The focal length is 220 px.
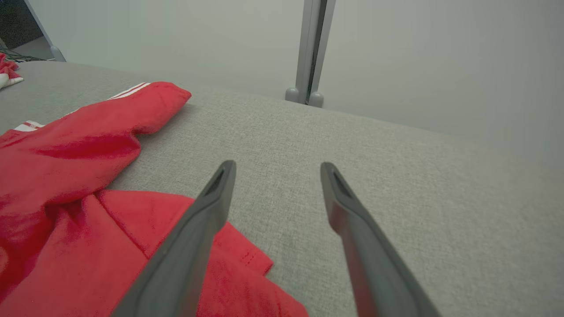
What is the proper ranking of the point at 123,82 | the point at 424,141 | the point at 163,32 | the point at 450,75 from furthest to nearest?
the point at 163,32 → the point at 450,75 → the point at 123,82 → the point at 424,141

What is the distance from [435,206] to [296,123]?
17.7 centimetres

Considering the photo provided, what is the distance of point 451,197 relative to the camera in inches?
8.25

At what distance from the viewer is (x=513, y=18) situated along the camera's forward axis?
368 millimetres

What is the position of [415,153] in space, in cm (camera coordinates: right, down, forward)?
(16.4, -0.3, 25.9)

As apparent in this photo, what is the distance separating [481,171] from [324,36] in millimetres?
413

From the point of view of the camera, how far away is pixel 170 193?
188 millimetres

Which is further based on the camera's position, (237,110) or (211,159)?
(237,110)

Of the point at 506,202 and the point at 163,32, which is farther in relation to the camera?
the point at 163,32

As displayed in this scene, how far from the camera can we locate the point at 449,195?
212 millimetres

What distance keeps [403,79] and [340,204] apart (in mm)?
539

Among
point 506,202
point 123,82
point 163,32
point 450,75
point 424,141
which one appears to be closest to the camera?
point 506,202

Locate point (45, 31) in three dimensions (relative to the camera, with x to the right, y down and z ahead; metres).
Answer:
(-0.889, -0.470, 0.751)

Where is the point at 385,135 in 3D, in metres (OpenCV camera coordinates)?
(0.140, -0.027, 0.285)

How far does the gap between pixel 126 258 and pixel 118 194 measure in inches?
2.52

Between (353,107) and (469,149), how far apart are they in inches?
13.49

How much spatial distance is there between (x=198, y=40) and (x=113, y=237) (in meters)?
0.610

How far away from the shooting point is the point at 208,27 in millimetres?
565

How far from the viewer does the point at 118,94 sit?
30.1 cm

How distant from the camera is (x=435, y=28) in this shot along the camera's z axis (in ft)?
1.381

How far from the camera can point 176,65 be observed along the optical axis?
26.65 inches

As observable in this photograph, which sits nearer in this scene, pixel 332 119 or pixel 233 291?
pixel 233 291

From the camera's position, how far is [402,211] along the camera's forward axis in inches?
7.56
